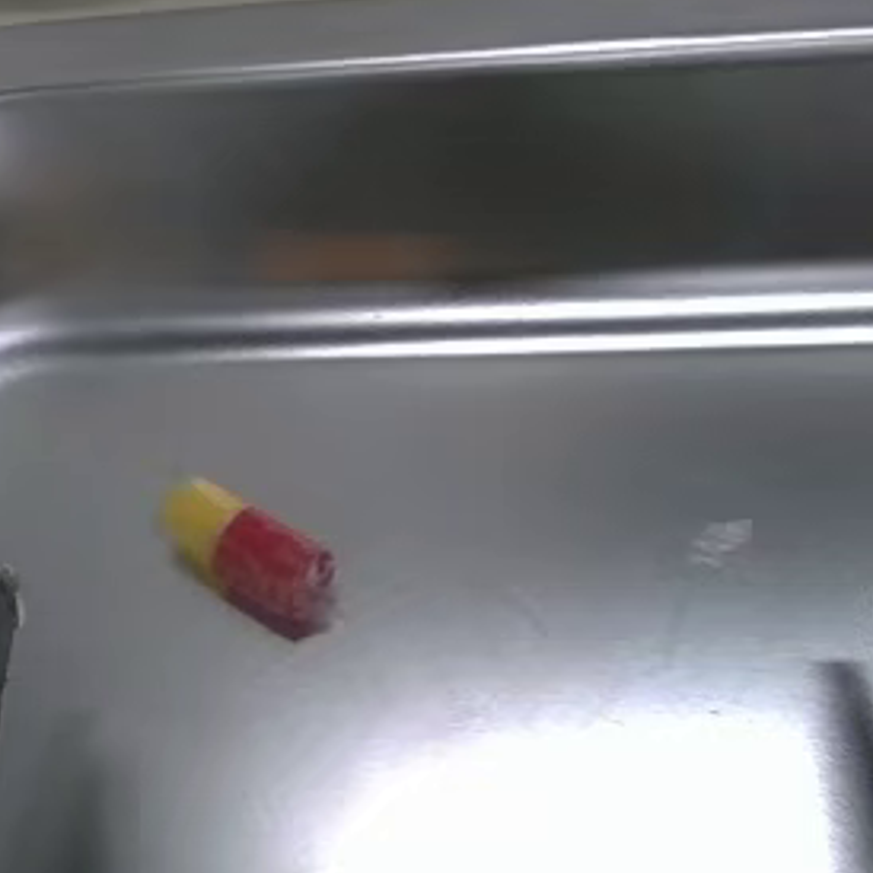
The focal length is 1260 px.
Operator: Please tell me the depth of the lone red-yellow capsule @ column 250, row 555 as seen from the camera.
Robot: It's 5 in away.
